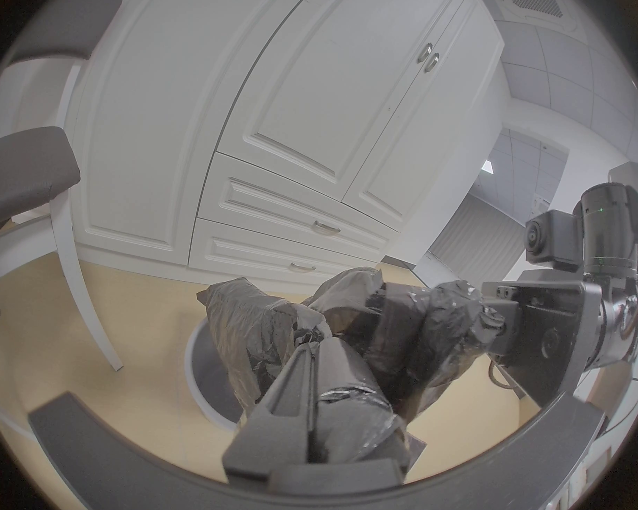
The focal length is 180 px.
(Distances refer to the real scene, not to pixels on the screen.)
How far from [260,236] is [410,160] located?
59.9 centimetres

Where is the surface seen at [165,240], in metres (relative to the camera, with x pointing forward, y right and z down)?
(0.420, -0.440, -0.041)

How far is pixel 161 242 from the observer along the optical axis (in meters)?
0.417

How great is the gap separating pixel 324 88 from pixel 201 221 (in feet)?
1.561

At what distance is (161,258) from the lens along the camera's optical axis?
17.36 inches

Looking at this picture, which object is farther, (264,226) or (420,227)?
(420,227)

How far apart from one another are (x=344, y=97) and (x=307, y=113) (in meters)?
0.112

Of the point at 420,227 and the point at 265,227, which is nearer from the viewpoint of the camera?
the point at 265,227

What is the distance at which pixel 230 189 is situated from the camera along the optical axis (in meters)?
0.422

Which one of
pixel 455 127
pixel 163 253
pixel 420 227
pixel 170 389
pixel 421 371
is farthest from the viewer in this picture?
pixel 420 227

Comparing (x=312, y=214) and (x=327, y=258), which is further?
(x=327, y=258)

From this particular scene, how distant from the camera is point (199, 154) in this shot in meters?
0.338

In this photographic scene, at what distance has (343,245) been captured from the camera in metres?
0.710

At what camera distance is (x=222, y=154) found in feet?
1.188

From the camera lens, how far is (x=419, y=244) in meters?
2.003

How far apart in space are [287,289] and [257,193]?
1.418 feet

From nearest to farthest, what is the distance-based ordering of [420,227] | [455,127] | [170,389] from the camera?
1. [170,389]
2. [455,127]
3. [420,227]

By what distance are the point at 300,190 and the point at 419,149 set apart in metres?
0.481

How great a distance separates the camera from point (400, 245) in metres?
1.857

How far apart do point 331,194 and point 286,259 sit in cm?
27.6

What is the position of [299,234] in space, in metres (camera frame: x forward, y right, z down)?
(0.597, -0.064, -0.069)

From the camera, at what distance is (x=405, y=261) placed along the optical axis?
84.05 inches

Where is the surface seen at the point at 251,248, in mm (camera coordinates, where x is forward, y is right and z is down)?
(559, -218, -20)
